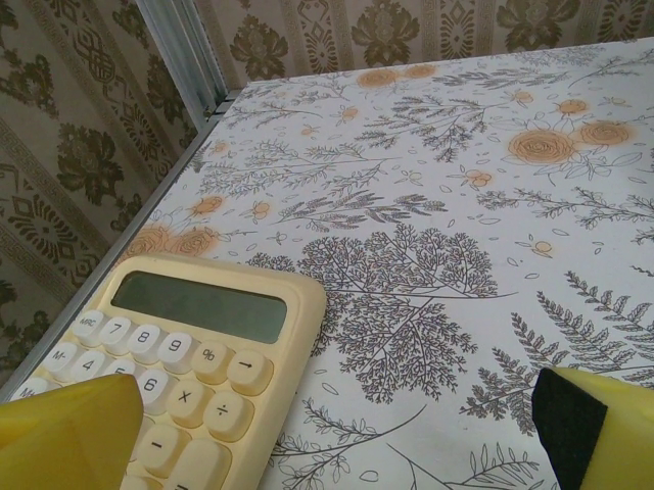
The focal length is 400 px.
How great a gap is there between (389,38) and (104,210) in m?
0.33

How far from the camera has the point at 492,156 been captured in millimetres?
268

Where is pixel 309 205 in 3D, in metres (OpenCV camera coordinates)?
(-0.014, -0.027, 0.269)

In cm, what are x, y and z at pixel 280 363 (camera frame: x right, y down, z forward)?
(-2.1, 5.0, 16.8)

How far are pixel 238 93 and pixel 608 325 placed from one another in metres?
0.43

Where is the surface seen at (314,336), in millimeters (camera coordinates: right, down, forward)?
(-7, 42, 182)

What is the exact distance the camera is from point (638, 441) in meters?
0.06

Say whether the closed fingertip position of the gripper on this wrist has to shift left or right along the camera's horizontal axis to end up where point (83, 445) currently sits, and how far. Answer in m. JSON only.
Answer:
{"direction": "left", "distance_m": 0.048}

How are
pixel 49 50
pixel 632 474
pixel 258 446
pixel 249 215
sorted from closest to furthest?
pixel 632 474 < pixel 258 446 < pixel 249 215 < pixel 49 50

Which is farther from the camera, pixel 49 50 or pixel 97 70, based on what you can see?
pixel 97 70

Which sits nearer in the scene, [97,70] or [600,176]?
[600,176]

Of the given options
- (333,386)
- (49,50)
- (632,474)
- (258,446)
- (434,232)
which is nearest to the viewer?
(632,474)

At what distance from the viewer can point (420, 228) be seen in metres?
0.23

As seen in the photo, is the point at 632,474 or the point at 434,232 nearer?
the point at 632,474

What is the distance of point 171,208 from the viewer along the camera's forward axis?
0.986 ft

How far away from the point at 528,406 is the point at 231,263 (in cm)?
15.3

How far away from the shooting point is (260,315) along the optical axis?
0.610 ft

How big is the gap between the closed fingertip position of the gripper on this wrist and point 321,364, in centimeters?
9.4

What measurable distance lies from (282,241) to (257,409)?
0.378ft

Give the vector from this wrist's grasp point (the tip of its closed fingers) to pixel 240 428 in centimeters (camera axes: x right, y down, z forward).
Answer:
(-3.6, 3.5, 5.7)

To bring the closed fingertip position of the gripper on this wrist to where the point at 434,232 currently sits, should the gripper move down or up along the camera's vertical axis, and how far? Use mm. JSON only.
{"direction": "up", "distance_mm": 42}

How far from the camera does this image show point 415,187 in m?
0.26

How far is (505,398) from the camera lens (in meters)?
0.16

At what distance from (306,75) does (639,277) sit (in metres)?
0.38

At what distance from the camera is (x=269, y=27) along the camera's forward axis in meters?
0.42

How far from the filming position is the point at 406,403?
165 mm

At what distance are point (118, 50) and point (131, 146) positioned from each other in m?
0.09
